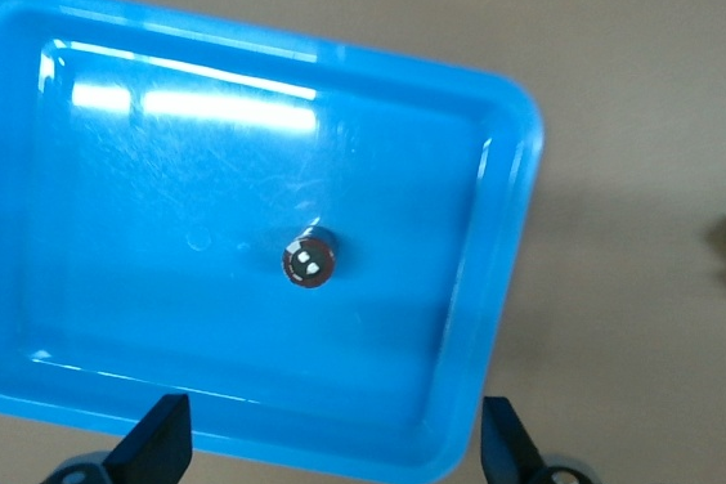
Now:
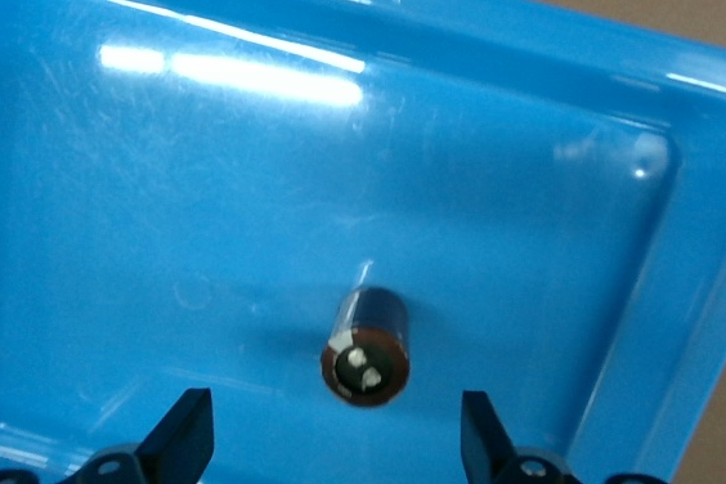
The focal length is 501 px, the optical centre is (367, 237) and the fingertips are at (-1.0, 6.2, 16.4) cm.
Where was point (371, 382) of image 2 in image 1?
[312, 270]
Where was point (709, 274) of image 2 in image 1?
[503, 200]
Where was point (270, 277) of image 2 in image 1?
[249, 225]
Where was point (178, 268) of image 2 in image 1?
[189, 224]
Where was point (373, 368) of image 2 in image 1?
[313, 263]
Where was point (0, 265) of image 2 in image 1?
[68, 231]
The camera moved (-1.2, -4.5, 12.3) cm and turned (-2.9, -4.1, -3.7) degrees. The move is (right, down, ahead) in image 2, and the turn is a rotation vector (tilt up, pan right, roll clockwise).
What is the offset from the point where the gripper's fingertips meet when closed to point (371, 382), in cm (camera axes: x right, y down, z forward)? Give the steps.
Same point in image 1: (312, 270)
Lens distortion: small
Corrected for the turn = (312, 270) rotated by (2.9, 4.1, 3.7) degrees = (347, 242)
Parallax in y = 242 - 382 = -140 px
Pixels from centre = 242 - 237 = 5 px
Depth = (focal length * move down - pixels from centre * move ahead) / parallax = (501 * (-4.5) - 5 * 12.3) / (-140) = (-2254.5 - 61.5) / (-140) = -2316 / (-140) = 16.5 cm
Right of the camera = (x - centre x) * depth / focal length = (371 - 367) * 16.5 / 501 = 0.1 cm
Down from the camera = (y - centre y) * depth / focal length = (382 - 237) * 16.5 / 501 = 4.8 cm
Offset = (right, down, depth) - fingertips = (0.1, 4.8, 16.5) - (-1.0, 6.2, 16.4) = (1.1, -1.4, 0.1) cm
Between the fingers? maybe
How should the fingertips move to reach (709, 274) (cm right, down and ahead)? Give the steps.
Same point in image 1: (503, 200)
Lens distortion: small
Corrected for the turn = (503, 200) rotated by (2.9, 4.1, 3.7) degrees = (546, 184)
Parallax in x = 546 - 709 = -163 px
Pixels from centre = 546 - 367 = 179 px
Depth = (focal length * move right - pixels from centre * move ahead) / parallax = (501 * (-1.2) - 179 * 12.3) / (-163) = (-601.2 - 2201.7) / (-163) = -2802.9 / (-163) = 17.2 cm
Right of the camera ≈ 11.9 cm
Down from the camera ≈ 1.3 cm
Offset = (right, down, depth) - fingertips = (11.9, 1.3, 17.2) - (-1.0, 6.2, 16.4) = (12.9, -4.9, 0.8) cm
Between the fingers? no
